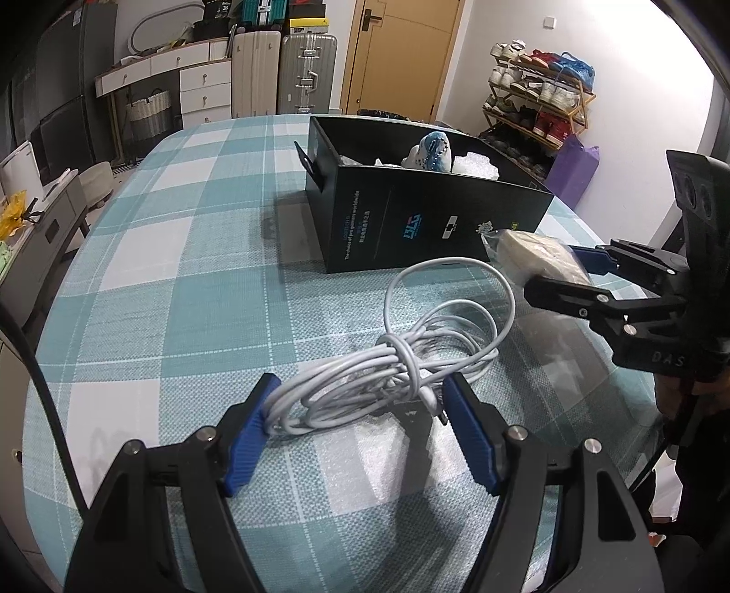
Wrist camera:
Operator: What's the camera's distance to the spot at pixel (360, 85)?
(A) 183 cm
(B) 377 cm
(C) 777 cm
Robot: (A) 183 cm
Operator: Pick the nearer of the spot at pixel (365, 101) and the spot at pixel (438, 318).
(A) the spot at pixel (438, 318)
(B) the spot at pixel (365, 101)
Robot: (A) the spot at pixel (438, 318)
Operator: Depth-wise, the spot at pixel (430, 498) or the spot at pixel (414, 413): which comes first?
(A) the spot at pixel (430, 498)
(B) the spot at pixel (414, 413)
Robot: (A) the spot at pixel (430, 498)
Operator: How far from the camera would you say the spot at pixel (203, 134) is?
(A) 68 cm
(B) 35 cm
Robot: (B) 35 cm
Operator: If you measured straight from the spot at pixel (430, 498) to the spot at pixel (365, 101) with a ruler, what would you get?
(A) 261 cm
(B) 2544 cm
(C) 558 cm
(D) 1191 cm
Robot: (A) 261 cm
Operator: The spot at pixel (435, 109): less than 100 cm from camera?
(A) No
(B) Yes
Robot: (A) No
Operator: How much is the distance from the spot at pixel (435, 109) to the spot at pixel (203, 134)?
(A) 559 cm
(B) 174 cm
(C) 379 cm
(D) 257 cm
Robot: (D) 257 cm
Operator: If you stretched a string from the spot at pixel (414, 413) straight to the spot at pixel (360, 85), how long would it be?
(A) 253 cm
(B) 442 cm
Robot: (A) 253 cm
